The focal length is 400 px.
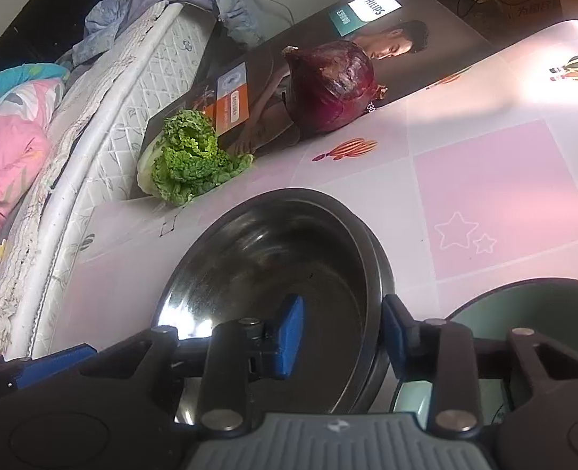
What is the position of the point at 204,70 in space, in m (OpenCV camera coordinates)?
(-0.284, -0.525, 1.193)

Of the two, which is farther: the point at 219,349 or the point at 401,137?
the point at 401,137

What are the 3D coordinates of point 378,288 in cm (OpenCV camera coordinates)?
(4.0, 2.4, 17.4)

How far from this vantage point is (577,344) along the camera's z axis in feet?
0.36

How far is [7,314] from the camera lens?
458mm

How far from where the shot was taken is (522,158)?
0.22 meters

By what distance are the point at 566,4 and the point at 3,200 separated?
122.4 centimetres

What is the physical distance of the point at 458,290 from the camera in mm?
203

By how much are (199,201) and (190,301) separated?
164 mm

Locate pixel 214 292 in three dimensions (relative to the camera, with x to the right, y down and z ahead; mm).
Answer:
(-51, 39, 265)

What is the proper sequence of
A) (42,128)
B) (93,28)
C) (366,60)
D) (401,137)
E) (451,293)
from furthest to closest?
(93,28) > (42,128) > (366,60) > (401,137) > (451,293)

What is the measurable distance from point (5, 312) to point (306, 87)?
1.669 ft

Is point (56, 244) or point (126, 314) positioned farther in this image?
point (56, 244)

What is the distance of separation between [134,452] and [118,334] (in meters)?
0.34

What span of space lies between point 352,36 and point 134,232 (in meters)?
0.38

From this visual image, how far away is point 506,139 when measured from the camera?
0.762 feet

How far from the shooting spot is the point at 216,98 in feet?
2.00

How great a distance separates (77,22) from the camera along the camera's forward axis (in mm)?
1375

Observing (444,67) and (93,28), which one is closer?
(444,67)

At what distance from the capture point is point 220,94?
0.61 m

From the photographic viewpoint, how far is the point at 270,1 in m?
1.43

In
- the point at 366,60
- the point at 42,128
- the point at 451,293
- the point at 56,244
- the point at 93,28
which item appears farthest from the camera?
the point at 93,28

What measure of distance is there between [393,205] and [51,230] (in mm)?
552
